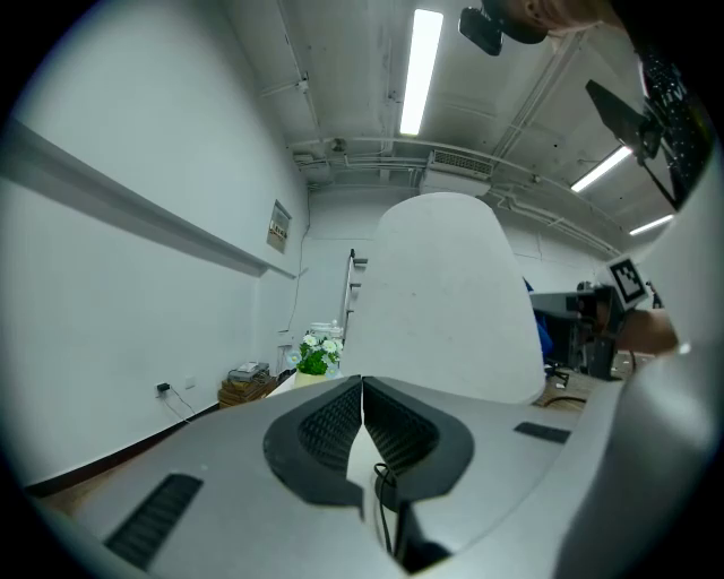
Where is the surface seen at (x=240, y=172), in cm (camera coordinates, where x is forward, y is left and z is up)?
(113.2, 104.6, 103.4)

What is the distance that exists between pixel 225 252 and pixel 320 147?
182.9cm

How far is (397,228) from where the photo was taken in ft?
0.481

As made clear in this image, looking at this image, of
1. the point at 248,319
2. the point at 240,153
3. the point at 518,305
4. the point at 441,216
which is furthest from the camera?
the point at 248,319

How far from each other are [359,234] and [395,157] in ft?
4.146

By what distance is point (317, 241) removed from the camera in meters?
2.599

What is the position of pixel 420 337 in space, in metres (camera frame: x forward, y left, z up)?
(0.102, -0.037, -0.029)

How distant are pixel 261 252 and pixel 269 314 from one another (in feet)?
2.559

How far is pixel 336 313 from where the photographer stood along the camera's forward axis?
2436 mm

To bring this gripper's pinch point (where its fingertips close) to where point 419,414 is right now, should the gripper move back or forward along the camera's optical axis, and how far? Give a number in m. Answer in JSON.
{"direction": "back", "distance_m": 0.041}

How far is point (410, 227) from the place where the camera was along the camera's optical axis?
137 millimetres

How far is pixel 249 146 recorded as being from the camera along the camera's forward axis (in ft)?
3.733

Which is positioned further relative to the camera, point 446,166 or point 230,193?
point 446,166

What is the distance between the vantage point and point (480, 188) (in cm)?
197.7

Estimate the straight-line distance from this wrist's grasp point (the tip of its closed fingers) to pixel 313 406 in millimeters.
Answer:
49

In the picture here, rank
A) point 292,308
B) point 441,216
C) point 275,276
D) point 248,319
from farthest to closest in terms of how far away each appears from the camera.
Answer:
point 292,308, point 275,276, point 248,319, point 441,216

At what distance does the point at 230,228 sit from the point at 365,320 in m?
1.563

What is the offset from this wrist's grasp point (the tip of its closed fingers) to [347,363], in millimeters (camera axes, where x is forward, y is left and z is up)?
(32, 19, -10)

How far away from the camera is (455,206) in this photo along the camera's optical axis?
0.412 ft

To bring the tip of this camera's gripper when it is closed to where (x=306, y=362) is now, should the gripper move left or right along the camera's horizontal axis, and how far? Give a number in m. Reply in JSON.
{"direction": "left", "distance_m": 0.157}

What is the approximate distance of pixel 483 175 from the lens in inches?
71.06

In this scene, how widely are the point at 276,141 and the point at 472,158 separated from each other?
246.7 centimetres

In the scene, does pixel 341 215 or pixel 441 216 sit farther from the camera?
pixel 341 215

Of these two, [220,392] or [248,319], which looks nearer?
[220,392]

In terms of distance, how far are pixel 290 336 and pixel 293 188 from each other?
213.7 centimetres

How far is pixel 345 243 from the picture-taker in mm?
2578

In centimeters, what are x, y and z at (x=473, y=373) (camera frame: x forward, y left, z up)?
(8.3, -6.5, -4.8)
